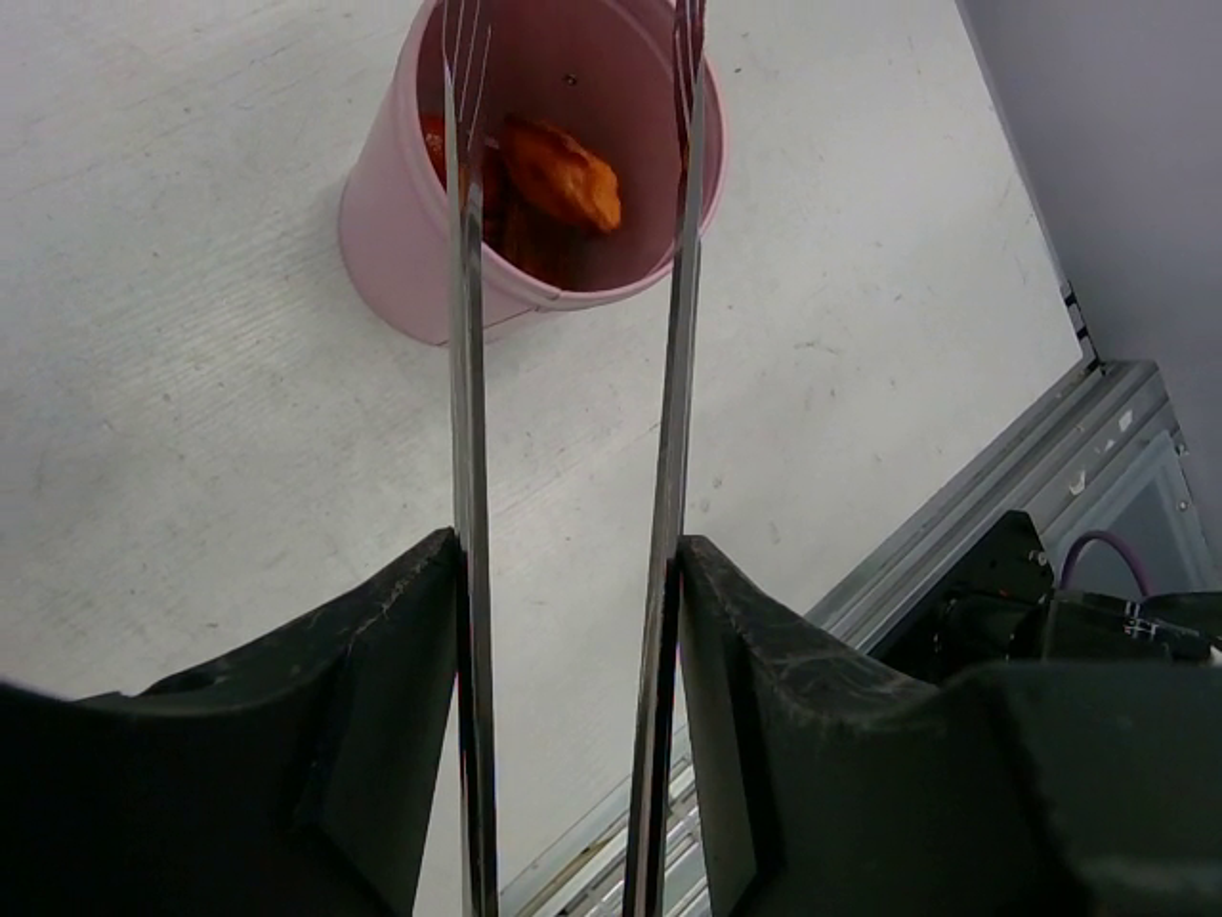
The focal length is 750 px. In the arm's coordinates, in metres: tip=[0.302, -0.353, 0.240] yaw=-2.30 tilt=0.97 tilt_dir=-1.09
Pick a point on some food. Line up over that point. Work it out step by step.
Food: at (548, 191)
Spot straight below the gripper: (368, 499)
Gap right in the image ≈ 0.046 m
Gap up in the image ≈ 0.117 m
Image right, in the arm's axes = (cos(yaw), sin(yaw)) = (cos(-2.30), sin(-2.30)) = (-0.666, -0.746)
Image up, in the arm's axes = (-sin(yaw), cos(yaw)) = (0.746, -0.666)
Move = gap right * image right + gap up * image up = 0.046 * (-0.666, -0.746) + 0.117 * (0.746, -0.666) = (0.057, -0.112) m
Target = tip + move = (0.302, -0.353) + (0.057, -0.112) = (0.359, -0.465) m
Distance to move = sqrt(0.057^2 + (-0.112)^2) = 0.126 m
Lined up before the move (within 0.02 m)? 0.126 >= 0.02, so no
